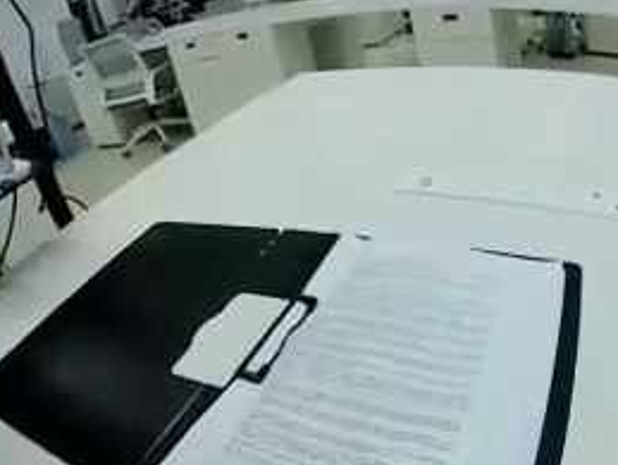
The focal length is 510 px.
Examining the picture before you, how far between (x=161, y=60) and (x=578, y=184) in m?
3.161

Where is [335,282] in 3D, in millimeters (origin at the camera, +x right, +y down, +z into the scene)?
(23, 42, 429)

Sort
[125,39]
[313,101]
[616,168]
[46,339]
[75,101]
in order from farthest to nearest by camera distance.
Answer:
[75,101], [125,39], [313,101], [616,168], [46,339]

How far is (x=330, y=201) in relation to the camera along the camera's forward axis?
1.905ft

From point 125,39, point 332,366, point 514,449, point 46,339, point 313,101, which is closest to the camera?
point 514,449

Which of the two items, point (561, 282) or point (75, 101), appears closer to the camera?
point (561, 282)

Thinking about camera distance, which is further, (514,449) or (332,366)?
(332,366)

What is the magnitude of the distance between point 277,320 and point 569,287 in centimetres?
24.6

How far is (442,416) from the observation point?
0.286 meters

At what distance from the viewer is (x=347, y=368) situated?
13.29 inches

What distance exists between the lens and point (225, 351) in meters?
0.384

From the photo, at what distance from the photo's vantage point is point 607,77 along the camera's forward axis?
88.7 cm

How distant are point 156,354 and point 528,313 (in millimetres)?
302

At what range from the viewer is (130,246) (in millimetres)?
585

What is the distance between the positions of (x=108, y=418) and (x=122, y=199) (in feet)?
1.496

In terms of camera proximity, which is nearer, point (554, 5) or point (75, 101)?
point (554, 5)

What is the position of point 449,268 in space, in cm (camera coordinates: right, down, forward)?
(12.0, 2.7, 41.6)

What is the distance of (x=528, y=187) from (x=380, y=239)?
203 mm

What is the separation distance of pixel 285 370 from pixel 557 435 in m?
0.193

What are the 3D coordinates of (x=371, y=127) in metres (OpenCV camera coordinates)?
(0.100, -0.165, 0.779)

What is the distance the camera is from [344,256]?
0.462m

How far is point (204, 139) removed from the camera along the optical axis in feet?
2.969

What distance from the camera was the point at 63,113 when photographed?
387.0 centimetres
